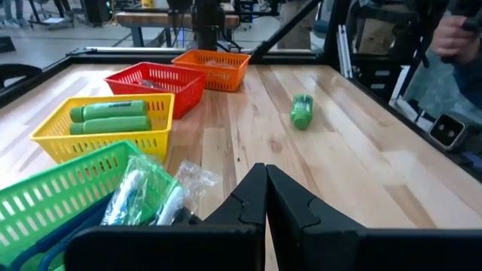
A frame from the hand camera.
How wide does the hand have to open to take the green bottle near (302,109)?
~41 millimeters

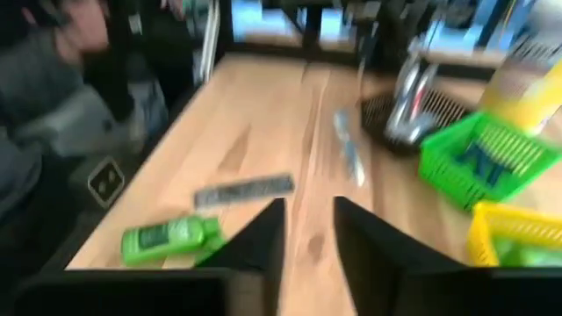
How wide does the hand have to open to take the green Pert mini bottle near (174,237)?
~35 millimeters

